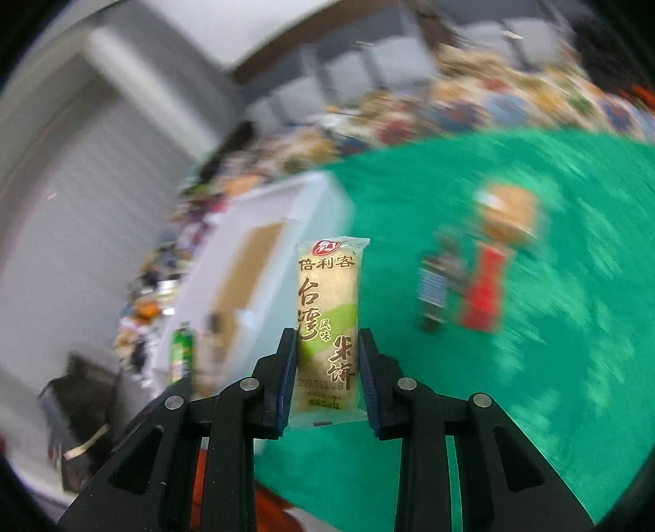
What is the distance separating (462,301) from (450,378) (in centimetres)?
9.5

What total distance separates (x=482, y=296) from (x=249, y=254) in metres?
0.531

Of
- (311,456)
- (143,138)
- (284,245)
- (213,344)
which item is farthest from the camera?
(143,138)

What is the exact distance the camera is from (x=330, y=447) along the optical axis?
10.63 inches

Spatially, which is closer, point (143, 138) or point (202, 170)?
point (202, 170)

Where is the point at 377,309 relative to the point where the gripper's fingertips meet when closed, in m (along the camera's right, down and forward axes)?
(0.074, 0.017, 0.220)

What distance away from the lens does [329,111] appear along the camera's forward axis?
43.37 inches

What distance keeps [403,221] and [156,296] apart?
965 mm

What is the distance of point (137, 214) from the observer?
7.335 ft

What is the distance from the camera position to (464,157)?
0.400m

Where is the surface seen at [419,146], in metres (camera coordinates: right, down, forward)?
(0.213, -0.280, 0.487)

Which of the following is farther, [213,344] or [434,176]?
[213,344]

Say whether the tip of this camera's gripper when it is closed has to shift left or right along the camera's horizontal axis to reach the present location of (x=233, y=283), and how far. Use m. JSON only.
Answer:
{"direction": "left", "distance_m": 0.224}

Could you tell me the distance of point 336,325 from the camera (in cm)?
11.0

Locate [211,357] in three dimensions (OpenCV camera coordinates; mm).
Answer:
(-241, 182, 479)

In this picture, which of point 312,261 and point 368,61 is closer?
point 312,261

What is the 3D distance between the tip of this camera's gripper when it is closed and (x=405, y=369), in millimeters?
200

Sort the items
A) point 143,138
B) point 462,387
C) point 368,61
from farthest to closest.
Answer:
point 143,138 > point 368,61 > point 462,387

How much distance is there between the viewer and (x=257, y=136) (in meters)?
1.491

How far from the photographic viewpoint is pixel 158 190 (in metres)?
2.355

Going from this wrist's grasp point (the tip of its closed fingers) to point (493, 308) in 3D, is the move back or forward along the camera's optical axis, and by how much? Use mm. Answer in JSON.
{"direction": "forward", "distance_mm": 104}

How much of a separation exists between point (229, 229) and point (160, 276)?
0.620 meters

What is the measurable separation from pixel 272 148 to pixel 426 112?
87.8 centimetres

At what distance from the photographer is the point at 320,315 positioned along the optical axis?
112 mm

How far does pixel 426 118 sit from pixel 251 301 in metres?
0.757

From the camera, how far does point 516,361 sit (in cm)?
20.9

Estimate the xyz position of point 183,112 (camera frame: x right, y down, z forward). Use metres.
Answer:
(-1.012, -1.142, 1.339)
